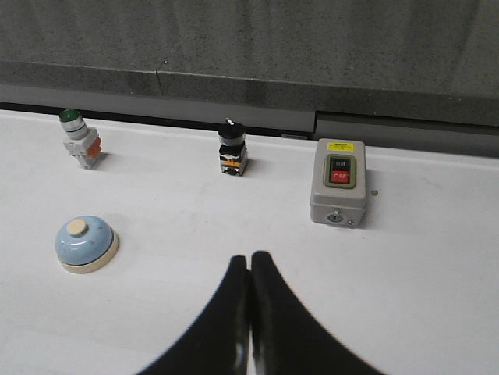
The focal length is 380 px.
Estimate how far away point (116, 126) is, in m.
0.60
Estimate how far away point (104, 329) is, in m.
0.37
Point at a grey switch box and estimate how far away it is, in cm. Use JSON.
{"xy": [338, 199], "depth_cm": 41.2}
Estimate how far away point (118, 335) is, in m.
0.36
